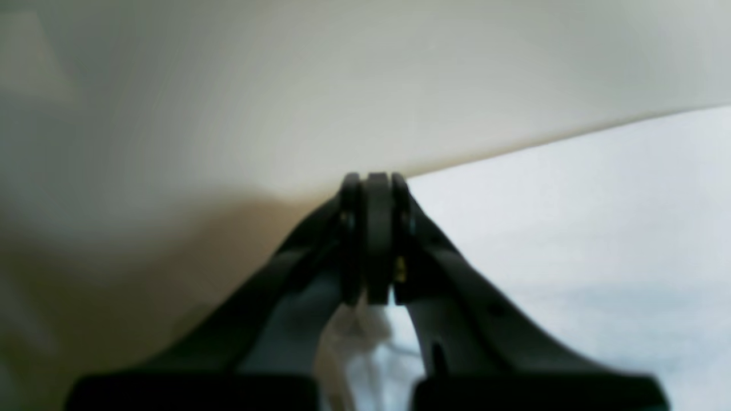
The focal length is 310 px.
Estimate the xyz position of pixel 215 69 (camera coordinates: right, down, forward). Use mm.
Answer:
(-92, -82, 181)

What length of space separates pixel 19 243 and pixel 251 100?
0.501 feet

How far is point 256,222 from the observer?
173mm

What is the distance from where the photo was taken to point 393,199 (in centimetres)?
10.6

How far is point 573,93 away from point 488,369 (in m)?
0.190

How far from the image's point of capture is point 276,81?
182mm

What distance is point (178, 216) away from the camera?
0.173 meters

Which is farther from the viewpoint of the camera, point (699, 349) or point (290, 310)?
point (699, 349)

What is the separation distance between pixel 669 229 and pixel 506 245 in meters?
0.100

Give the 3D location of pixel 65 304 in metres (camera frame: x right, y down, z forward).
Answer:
(-0.167, 0.052, 0.167)

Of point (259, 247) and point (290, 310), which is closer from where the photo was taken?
point (290, 310)

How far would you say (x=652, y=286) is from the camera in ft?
0.586

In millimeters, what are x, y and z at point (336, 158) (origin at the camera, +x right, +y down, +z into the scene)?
(-20, -29, 177)

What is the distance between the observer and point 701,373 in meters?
0.169

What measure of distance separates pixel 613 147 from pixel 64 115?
324mm

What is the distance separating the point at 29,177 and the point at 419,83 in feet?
0.758

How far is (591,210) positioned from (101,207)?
280mm

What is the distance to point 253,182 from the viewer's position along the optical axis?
175 millimetres

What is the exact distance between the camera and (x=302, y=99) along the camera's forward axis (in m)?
0.181

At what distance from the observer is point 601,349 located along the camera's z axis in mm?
174

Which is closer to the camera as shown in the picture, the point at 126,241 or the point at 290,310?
the point at 290,310
